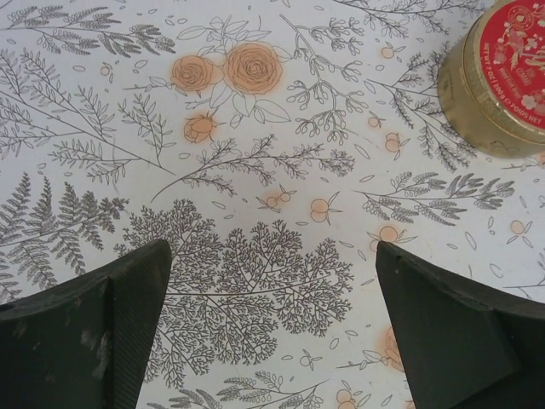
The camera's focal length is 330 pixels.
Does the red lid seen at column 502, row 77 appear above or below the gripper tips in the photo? Above
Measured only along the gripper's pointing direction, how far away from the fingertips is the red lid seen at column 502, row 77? 0.105m
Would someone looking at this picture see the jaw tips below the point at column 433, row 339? No
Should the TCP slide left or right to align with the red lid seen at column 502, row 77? Right
